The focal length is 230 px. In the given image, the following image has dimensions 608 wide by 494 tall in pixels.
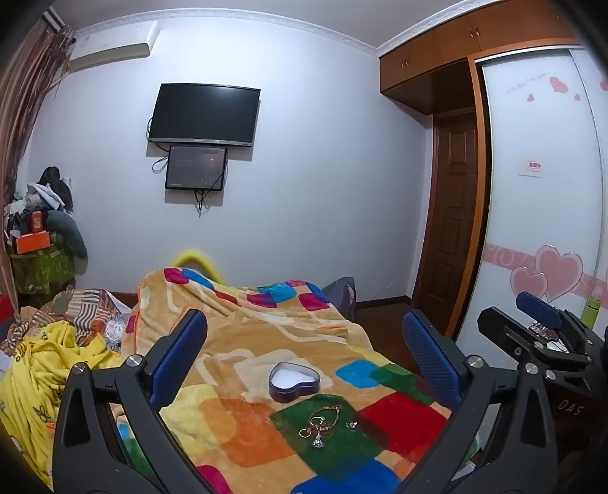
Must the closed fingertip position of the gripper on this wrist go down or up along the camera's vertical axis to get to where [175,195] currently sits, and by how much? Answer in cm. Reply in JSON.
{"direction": "up", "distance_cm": 36.7}

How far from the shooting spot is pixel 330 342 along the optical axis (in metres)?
0.61

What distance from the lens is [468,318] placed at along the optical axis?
3.466 feet

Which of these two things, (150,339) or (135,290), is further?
(135,290)

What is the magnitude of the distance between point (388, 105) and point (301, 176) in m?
1.14

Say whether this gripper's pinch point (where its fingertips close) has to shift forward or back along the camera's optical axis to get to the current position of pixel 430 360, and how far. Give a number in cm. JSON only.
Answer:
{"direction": "back", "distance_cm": 5.0}

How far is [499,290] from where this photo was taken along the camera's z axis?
2.929 feet

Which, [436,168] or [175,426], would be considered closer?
[175,426]

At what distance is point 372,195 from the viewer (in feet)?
6.31

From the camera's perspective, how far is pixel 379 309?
217.5cm

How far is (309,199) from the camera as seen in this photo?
173.2 centimetres

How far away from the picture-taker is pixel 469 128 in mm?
1528

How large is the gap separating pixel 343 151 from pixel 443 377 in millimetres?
1874

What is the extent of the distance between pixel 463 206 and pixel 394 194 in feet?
2.18

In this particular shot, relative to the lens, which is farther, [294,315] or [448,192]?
[448,192]

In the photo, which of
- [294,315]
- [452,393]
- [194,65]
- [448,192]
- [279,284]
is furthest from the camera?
[448,192]

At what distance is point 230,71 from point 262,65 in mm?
251

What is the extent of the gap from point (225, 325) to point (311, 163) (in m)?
1.41

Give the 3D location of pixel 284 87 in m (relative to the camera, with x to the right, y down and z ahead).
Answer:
(-0.150, -1.187, 1.470)

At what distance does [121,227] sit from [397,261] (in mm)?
2411

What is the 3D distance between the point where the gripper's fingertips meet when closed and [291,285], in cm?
92.6

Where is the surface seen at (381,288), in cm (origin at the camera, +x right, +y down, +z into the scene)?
(75.8, 42.8, 219.3)

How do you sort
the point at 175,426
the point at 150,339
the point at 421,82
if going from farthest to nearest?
the point at 421,82 → the point at 150,339 → the point at 175,426

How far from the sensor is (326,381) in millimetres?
439

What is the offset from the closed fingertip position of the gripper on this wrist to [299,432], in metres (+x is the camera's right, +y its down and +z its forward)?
(-0.008, 0.269, 0.158)

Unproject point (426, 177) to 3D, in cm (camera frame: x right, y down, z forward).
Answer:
(124.3, -69.5, 209.6)

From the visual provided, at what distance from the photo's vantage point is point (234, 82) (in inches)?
52.53
